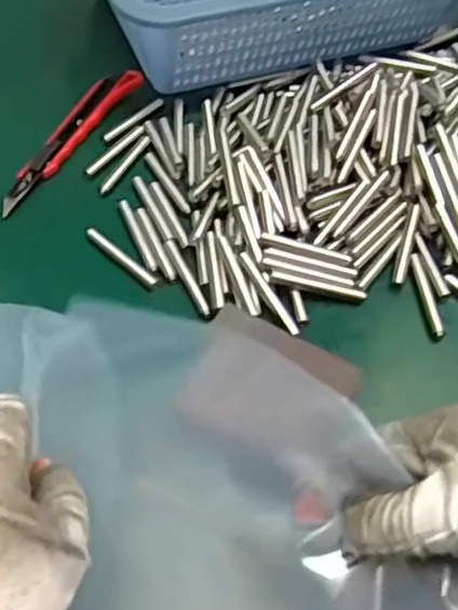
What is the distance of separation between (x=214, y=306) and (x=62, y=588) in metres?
0.20

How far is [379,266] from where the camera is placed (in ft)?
1.49

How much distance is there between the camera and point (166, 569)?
30.8 centimetres

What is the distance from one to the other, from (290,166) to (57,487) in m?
0.28

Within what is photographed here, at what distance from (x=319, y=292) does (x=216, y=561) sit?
0.604 feet

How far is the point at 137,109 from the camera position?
521 mm

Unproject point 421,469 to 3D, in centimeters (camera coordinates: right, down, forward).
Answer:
(7.1, 6.0, 27.7)

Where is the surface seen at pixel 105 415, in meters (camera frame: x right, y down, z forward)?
(-0.052, 0.046, 0.312)

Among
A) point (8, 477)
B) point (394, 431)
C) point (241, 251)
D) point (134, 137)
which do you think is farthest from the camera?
point (134, 137)

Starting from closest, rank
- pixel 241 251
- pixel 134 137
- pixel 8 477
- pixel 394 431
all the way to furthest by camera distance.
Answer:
pixel 8 477
pixel 394 431
pixel 241 251
pixel 134 137

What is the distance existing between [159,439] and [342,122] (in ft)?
0.93

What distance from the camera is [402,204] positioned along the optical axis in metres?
0.48

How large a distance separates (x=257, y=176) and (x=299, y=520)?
243 mm

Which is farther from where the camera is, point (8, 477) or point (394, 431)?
point (394, 431)

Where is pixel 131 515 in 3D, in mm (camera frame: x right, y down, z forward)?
(-41, 88, 312)

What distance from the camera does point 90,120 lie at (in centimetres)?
50.5

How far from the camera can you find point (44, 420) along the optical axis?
0.31 meters

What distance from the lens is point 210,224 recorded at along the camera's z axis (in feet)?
1.51

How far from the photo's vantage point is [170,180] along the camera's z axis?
48.2 cm

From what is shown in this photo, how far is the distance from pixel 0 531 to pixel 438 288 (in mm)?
302

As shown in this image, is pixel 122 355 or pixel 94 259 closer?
pixel 122 355

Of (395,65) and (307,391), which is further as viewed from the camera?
(395,65)

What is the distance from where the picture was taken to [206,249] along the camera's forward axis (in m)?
0.45
